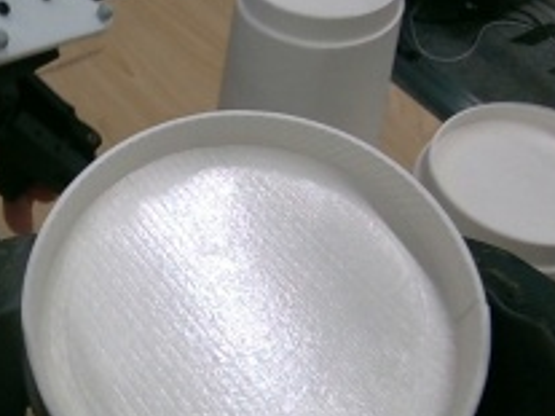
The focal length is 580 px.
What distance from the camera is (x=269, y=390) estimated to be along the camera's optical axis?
0.07 m

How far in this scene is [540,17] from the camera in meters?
1.80

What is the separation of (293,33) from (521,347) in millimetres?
159

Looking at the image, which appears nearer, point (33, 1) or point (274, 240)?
point (274, 240)

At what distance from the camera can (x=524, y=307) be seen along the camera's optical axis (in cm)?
8.3

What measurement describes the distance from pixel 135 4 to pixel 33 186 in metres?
0.43

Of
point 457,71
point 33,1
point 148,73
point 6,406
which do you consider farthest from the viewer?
point 457,71

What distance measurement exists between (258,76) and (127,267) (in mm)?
161

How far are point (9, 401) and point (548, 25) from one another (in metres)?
1.95

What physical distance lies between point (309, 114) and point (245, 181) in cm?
14.4

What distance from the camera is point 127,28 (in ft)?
1.94

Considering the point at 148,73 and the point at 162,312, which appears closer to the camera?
the point at 162,312

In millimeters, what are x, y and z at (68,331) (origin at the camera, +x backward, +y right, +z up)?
(-75, -28, -17)

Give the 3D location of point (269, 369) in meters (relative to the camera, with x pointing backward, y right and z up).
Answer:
(-0.077, -0.001, -0.021)

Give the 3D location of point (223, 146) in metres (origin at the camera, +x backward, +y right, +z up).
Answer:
(-0.095, -0.009, 0.010)

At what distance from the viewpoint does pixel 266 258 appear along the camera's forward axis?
0.09 meters

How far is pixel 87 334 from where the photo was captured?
75mm

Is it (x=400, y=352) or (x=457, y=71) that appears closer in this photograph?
(x=400, y=352)

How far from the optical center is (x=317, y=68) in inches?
8.68

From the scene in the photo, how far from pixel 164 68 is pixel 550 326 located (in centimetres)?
52.2

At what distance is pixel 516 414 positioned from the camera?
0.267 ft

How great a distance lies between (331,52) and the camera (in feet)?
0.71

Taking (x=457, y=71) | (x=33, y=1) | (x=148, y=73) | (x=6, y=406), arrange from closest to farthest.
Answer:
(x=6, y=406) → (x=33, y=1) → (x=148, y=73) → (x=457, y=71)
